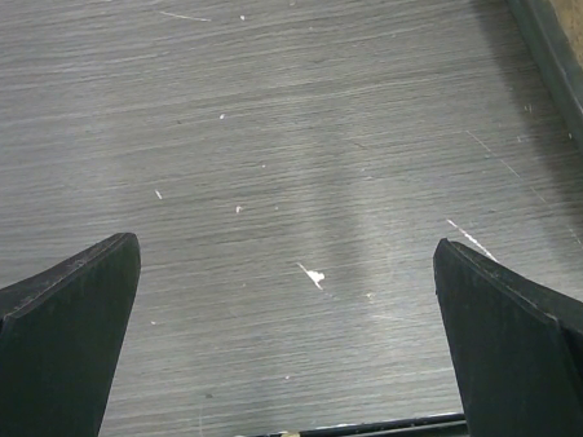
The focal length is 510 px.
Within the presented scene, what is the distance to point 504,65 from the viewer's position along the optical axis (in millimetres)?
339

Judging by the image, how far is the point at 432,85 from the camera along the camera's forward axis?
34.1 centimetres

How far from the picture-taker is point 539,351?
8.8 cm

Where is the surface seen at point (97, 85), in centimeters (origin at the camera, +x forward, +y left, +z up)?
(35.3, 13.8, 9.4)

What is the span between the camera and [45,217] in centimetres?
35.2

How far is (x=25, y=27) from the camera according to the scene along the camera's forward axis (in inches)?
14.05

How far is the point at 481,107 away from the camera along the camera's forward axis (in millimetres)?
339

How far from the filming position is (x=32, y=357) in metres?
0.09

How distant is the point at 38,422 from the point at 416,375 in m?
0.28

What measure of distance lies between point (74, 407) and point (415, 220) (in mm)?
268

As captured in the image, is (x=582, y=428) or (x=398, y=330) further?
(x=398, y=330)

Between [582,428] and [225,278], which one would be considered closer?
[582,428]

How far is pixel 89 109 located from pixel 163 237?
0.11m

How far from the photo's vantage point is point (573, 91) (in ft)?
0.92

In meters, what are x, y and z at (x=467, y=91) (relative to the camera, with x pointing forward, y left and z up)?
(0.340, -0.120, 0.087)

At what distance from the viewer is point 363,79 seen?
344mm

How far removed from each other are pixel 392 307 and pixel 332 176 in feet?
0.31

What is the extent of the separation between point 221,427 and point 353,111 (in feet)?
0.75

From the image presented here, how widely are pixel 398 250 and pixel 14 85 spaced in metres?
0.29

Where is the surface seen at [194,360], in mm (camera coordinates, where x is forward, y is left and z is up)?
(344, 65, -94)

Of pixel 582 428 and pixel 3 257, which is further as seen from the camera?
pixel 3 257
